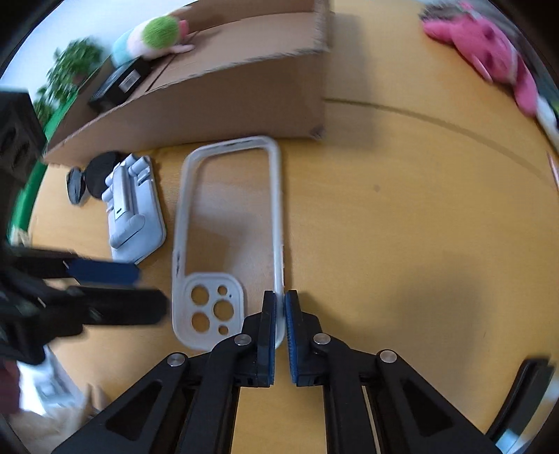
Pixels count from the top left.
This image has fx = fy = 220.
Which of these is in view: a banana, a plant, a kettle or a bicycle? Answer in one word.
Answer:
Plant
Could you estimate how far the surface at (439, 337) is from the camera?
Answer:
around 0.101 m
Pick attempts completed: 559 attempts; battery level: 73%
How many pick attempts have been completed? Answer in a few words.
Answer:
559 attempts
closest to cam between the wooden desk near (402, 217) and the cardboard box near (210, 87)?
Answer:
the cardboard box
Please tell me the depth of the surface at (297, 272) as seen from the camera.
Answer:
around 0.129 m
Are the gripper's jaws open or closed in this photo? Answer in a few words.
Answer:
Nearly closed
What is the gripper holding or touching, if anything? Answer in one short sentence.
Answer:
It is gripping the edge of a clear phone case with a pale rim.
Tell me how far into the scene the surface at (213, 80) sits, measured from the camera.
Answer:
around 0.092 m
